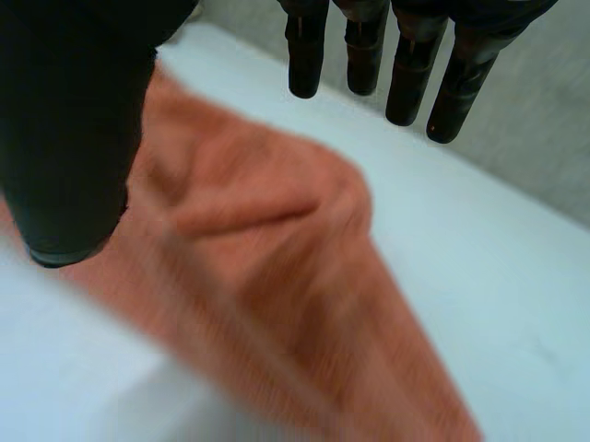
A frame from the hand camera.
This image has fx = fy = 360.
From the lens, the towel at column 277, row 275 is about 27.3 cm away.
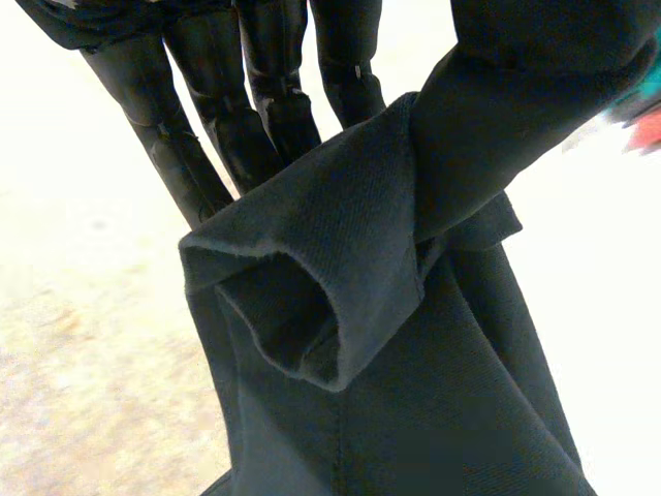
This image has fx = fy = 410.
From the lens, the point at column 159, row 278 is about 59.1 cm away.
